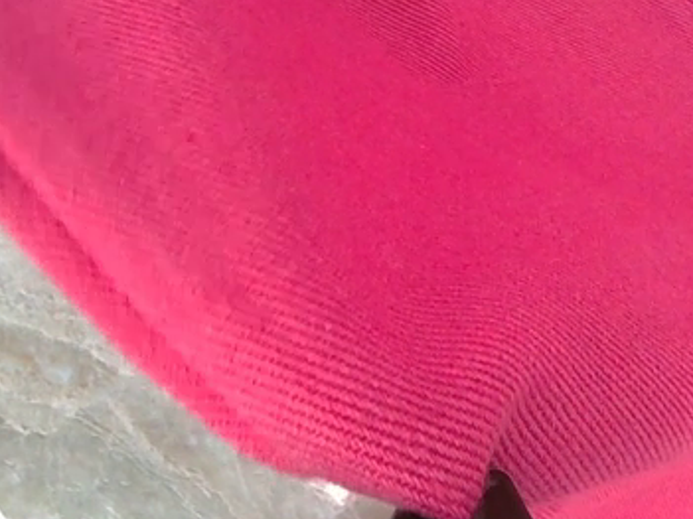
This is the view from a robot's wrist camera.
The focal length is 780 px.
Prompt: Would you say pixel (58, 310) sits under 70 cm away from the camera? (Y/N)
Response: Y.

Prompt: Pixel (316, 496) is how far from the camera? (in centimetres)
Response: 28.0 cm.

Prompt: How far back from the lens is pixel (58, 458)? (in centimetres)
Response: 29.9 cm.

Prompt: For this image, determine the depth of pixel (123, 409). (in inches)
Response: 11.4 in.

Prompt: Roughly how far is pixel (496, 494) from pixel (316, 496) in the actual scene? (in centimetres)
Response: 20.7 cm.

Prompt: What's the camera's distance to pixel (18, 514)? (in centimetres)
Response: 30.7 cm.

